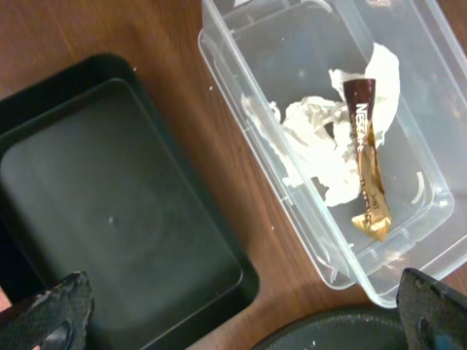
The fingertips would come level with the black tray near x=73, y=192 after a forward move of 8 inches.
Lining my fingers up with the brown snack wrapper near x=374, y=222 takes a sideways move of 5 inches right.
In this image, the black tray near x=73, y=192 sits on the gripper's left.
Moving straight along its axis, the tool tip reaches the level of the brown snack wrapper after 8 inches.
